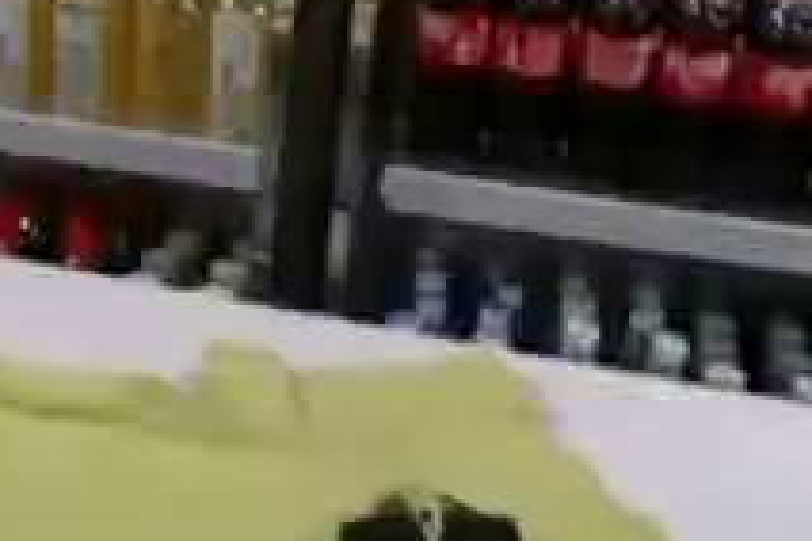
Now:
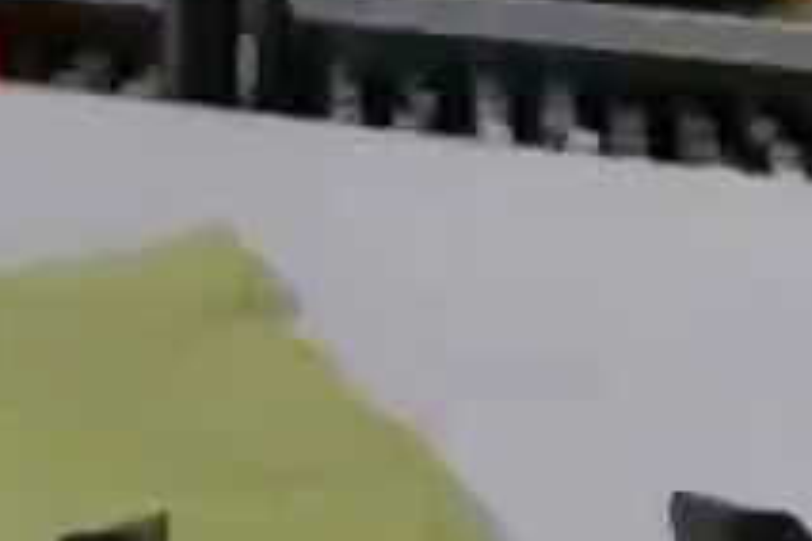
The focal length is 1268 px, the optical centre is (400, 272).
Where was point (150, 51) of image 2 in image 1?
[242, 232]
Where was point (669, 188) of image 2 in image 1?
[769, 417]
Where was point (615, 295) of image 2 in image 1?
[714, 534]
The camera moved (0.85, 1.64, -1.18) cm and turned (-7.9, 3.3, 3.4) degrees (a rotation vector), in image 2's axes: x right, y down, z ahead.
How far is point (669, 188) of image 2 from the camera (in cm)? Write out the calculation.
Match in image 1: (769, 417)
Lens distortion: small
Corrected for the turn = (769, 417) rotated by (7.9, -3.3, -3.4) degrees = (692, 221)
Disparity in y = 221 − 188 = 33 px
Pixels from centre = 221 − 272 = -51 px
Depth = (focal length × move down − pixels from centre × move ahead) / disparity = (1268 × 1.64 − (-51) × (-1.18)) / 33 = (2079.52 − 60.18) / 33 = 2019.34 / 33 = 61.2 cm
